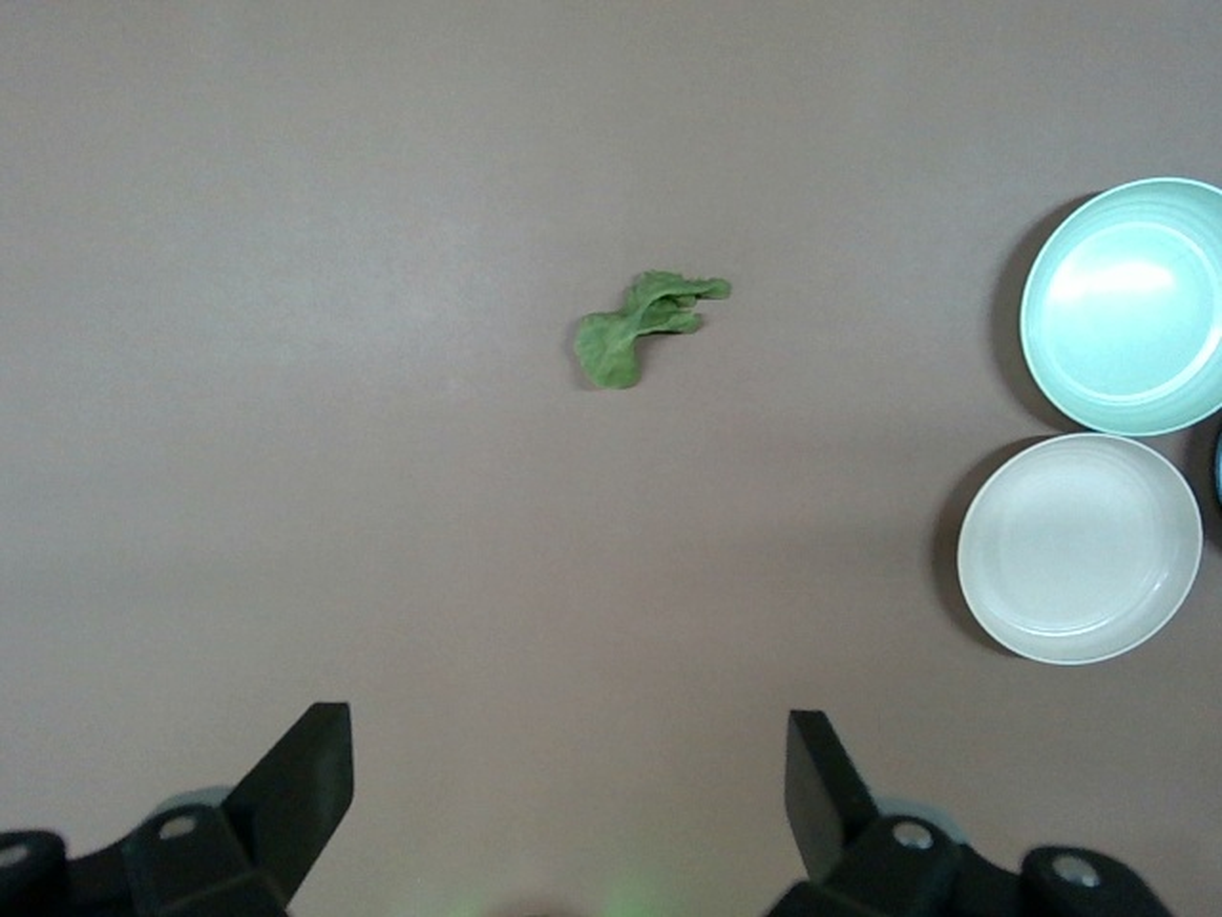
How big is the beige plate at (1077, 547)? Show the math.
Actual span: about 20.0 cm
Edge pixels: (991, 637), (1167, 461)
Span in the image = sqrt((1167 - 991)^2 + (637 - 461)^2) = 249 px
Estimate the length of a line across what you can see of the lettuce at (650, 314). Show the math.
Actual span: about 11.4 cm
Edge pixels: (583, 372), (692, 279)
Span in the image = sqrt((692 - 583)^2 + (372 - 279)^2) = 143 px
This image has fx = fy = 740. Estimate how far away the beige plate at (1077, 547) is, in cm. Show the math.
Depth = focal length * actual span / span in the image = 740 * 20.0 / 249 = 59.4 cm
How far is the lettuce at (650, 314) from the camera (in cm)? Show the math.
Depth = focal length * actual span / span in the image = 740 * 11.4 / 143 = 59.0 cm
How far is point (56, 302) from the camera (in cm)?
62.3
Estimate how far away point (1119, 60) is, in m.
0.571
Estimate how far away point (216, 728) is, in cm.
68.1
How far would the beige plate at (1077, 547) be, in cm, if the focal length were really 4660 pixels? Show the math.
Depth = focal length * actual span / span in the image = 4660 * 20.0 / 249 = 374.3 cm
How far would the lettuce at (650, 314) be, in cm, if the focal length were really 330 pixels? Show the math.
Depth = focal length * actual span / span in the image = 330 * 11.4 / 143 = 26.3 cm
